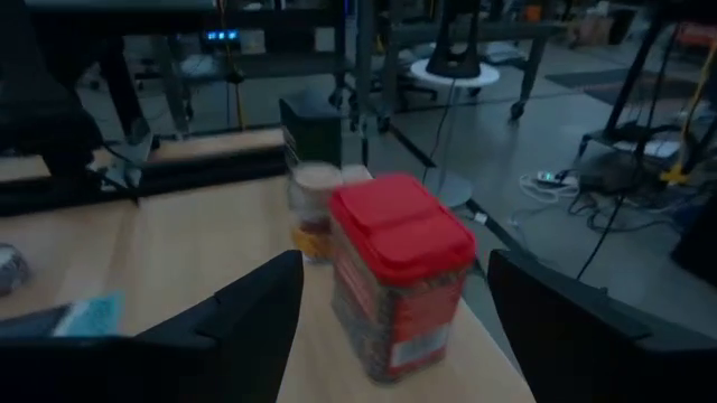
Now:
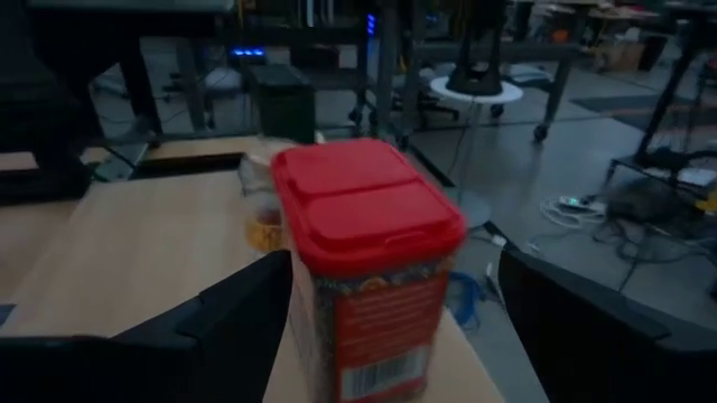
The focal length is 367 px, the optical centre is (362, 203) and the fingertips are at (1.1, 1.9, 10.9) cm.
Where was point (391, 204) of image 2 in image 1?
[426, 231]
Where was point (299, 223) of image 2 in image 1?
[368, 249]
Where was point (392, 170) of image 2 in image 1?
[420, 201]
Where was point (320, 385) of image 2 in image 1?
[377, 356]
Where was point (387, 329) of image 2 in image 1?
[425, 316]
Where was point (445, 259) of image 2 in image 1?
[464, 267]
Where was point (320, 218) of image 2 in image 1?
[382, 246]
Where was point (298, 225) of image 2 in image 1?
[367, 251]
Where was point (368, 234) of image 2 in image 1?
[416, 256]
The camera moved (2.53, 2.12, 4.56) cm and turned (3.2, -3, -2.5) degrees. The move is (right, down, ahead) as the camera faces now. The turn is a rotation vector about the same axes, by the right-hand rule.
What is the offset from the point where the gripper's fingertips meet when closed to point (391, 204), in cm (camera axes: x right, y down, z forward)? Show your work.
In image 1: (426, 231)
Lens distortion: small
With the camera's turn undone = (426, 231) rotated by (-3.2, 3, 2.5) degrees = (445, 255)
Parallax in x = 445 − 391 = 54 px
Pixels from centre = 445 − 362 = 83 px
Depth = (focal length × move right − pixels from centre × move ahead) ÷ parallax = (367 × 2.53 − 83 × 4.56) ÷ 54 = (928.51 − 378.48) ÷ 54 = 550.03 ÷ 54 = 10.2 cm
Right of the camera = (x − centre x) × depth ÷ focal length = (391 − 362) × 10.2 ÷ 367 = 0.8 cm
Down from the camera = (y − centre y) × depth ÷ focal length = (204 − 203) × 10.2 ÷ 367 = 0.0 cm
From the fingertips = (right, down, depth) − fingertips = (0.8, 0.0, 10.2) − (1.1, 1.9, 10.9) = (-0.3, -1.9, -0.7) cm
Is that point where the fingertips would close? no
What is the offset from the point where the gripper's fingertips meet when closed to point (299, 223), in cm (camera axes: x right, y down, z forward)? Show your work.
In image 1: (368, 249)
Lens distortion: small
With the camera's turn undone = (368, 249) rotated by (-3.2, 3, 2.5) degrees = (385, 271)
Parallax in x = 385 − 299 = 86 px
Pixels from centre = 385 − 362 = 23 px
Depth = (focal length × move right − pixels from centre × move ahead) ÷ parallax = (367 × 2.53 − 23 × 4.56) ÷ 86 = (928.51 − 104.88) ÷ 86 = 823.63 ÷ 86 = 9.6 cm
Right of the camera = (x − centre x) × depth ÷ focal length = (299 − 362) × 9.6 ÷ 367 = -1.6 cm
Down from the camera = (y − centre y) × depth ÷ focal length = (223 − 203) × 9.6 ÷ 367 = 0.5 cm
From the fingertips = (right, down, depth) − fingertips = (-1.6, 0.5, 9.6) − (1.1, 1.9, 10.9) = (-2.7, -1.4, -1.3) cm
Is that point where the fingertips would close? maybe
